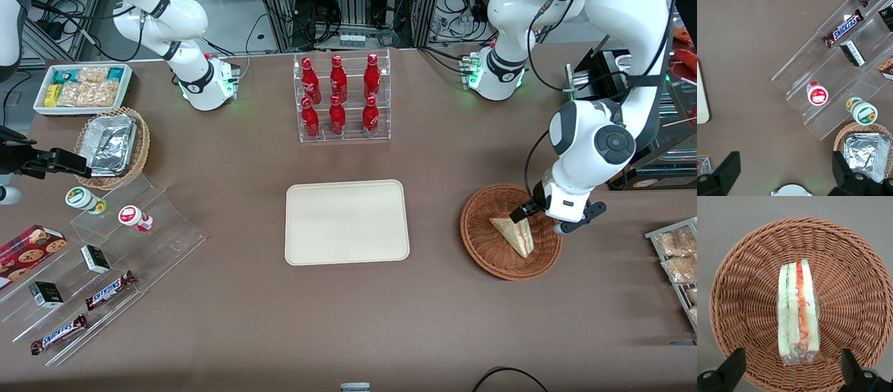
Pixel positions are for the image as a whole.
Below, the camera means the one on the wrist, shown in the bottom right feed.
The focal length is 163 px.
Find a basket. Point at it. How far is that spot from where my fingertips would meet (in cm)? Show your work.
Where the fingertips would meet: at (794, 350), depth ≈ 16.3 cm
Basket: at (851, 275), depth ≈ 28.8 cm
Forward = object depth - fingertip depth = 28.8 - 16.3 = 12.5 cm
Right of the fingertips ≈ 9.2 cm
Down from the fingertips ≈ -9.3 cm
Distance = √(forward² + right² + down²) = √(12.5² + 9.2² + (-9.3)²) = 18.1 cm
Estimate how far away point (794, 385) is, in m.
0.282
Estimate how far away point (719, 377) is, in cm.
10.5
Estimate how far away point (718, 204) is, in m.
0.280
